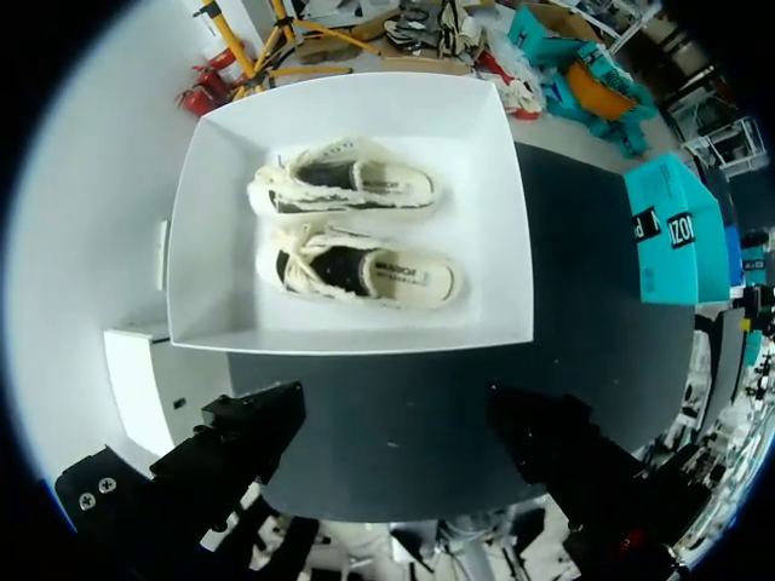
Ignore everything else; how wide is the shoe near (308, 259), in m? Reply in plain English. The width of the shoe near (308, 259) is 0.066 metres.
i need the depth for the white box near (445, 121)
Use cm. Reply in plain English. The white box near (445, 121) lies at roughly 29.1 centimetres from the camera.
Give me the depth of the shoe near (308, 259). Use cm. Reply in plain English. The distance between the lens and the shoe near (308, 259) is 26.9 centimetres.
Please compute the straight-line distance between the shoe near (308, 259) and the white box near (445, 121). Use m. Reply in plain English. The white box near (445, 121) lies at a distance from the shoe near (308, 259) of about 0.263 metres.
